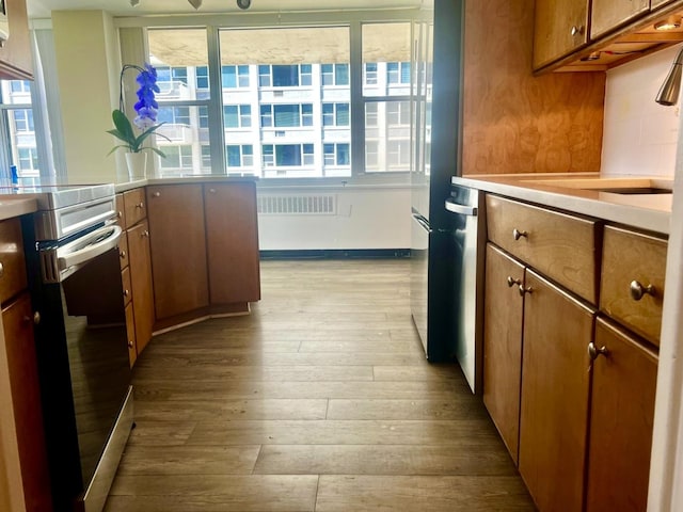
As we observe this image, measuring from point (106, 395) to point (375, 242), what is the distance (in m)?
3.68

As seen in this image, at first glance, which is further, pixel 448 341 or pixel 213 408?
pixel 448 341

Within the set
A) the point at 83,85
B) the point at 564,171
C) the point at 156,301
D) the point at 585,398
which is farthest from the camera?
the point at 83,85

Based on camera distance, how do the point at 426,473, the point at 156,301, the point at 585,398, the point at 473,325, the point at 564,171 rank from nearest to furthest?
the point at 585,398 < the point at 426,473 < the point at 473,325 < the point at 564,171 < the point at 156,301

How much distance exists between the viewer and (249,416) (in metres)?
1.89

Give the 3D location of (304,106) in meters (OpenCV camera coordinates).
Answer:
(-0.36, -1.47, 4.98)

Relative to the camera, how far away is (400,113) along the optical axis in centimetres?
487

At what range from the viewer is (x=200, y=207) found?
9.46 ft

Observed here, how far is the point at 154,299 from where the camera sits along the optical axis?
2.70 metres

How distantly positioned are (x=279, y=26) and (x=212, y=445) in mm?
4215

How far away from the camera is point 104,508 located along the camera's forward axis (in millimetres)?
1388

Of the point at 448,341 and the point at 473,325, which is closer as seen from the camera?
the point at 473,325

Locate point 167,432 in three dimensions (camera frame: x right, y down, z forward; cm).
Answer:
(-61, 62, 178)

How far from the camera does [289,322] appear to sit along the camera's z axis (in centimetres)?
299

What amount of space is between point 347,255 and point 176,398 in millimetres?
3135

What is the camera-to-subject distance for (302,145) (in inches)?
199

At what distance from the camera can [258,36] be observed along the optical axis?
4.91 m

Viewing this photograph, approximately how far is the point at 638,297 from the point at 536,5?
1666mm

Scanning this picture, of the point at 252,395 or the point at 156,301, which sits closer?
the point at 252,395

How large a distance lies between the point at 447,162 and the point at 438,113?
207 mm

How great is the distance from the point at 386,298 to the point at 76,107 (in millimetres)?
3481

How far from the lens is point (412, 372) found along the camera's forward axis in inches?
88.4

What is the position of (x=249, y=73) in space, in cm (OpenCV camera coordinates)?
(-90, -178, 496)
